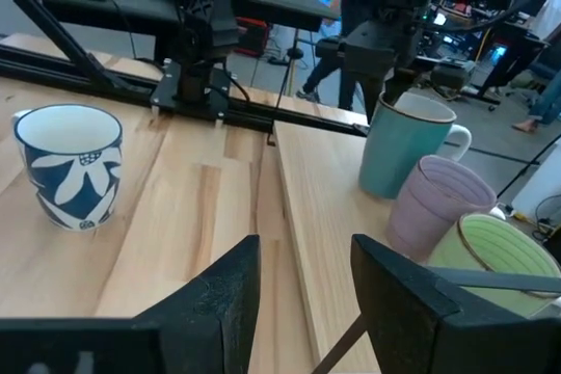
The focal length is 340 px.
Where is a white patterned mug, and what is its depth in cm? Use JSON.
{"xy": [69, 134], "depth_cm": 33.6}
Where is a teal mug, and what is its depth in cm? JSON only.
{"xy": [412, 126], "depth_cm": 38.2}
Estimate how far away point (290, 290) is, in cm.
36.9
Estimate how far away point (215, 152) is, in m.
0.53
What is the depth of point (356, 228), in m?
0.41
